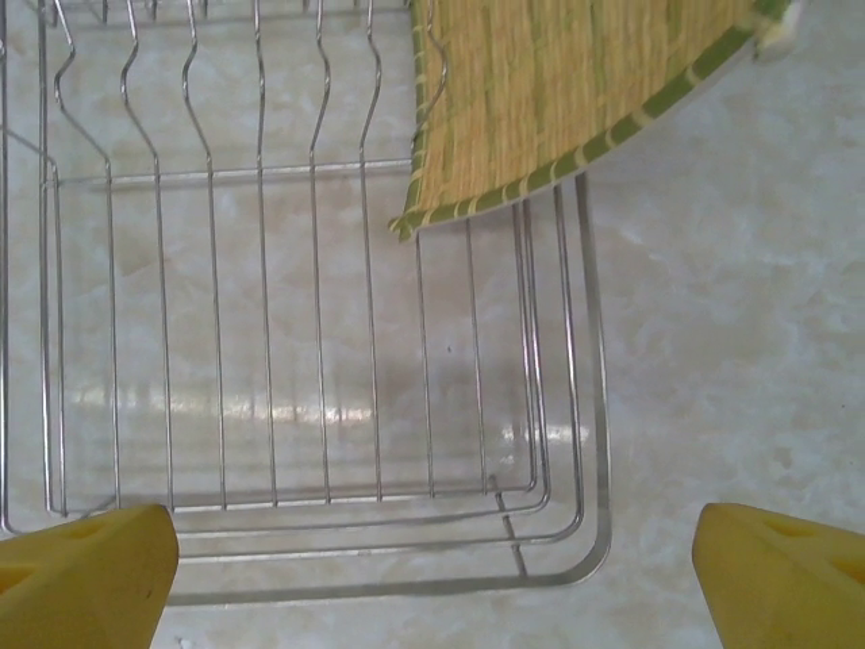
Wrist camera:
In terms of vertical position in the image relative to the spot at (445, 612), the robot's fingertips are further up.
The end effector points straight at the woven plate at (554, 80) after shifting 5.0 cm to the right and 7.0 cm up.
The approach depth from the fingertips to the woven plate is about 16.8 cm.
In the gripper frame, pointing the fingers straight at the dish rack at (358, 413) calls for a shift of 4.5 cm to the left and 11.6 cm down.
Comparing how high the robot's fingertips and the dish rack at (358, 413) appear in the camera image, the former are lower.
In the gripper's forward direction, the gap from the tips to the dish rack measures 20.5 cm.
